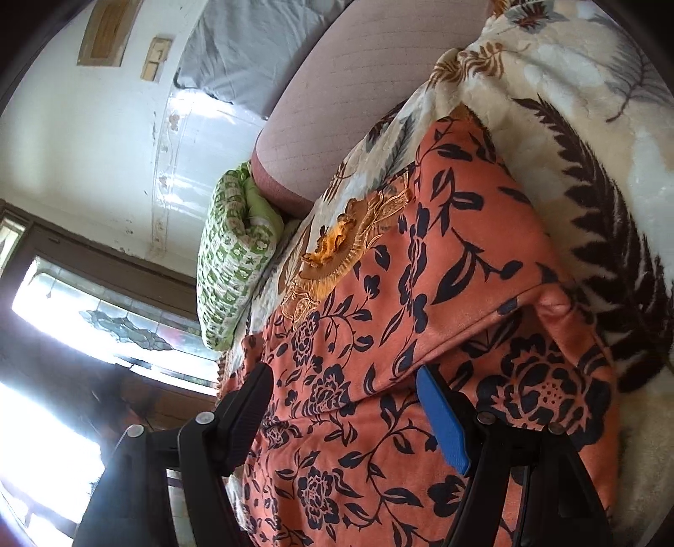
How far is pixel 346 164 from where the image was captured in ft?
1.44

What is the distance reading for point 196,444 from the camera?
2.36 inches

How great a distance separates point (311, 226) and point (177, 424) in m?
1.10

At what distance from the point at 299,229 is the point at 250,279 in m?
0.18

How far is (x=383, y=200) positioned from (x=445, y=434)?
0.841ft

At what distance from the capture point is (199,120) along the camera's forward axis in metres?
0.63

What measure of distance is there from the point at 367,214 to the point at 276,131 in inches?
15.45

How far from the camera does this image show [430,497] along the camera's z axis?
0.11 metres

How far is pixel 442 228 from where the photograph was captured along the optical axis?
0.14m

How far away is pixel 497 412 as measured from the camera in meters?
0.11

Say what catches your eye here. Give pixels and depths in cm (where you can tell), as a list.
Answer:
- blanket [590, 139]
- garment [421, 294]: 14.2 cm
- window [105, 320]
- pillow [235, 256]: 58.1 cm

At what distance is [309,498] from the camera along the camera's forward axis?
0.634 feet

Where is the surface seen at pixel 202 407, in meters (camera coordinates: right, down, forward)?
(-0.667, 0.531, 1.029)

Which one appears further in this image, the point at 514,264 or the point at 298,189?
the point at 298,189

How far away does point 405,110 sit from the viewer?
1.066ft

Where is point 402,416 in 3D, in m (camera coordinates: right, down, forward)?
(0.041, 0.081, 0.159)

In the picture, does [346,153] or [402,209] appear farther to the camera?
[346,153]

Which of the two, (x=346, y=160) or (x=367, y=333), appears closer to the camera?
(x=367, y=333)
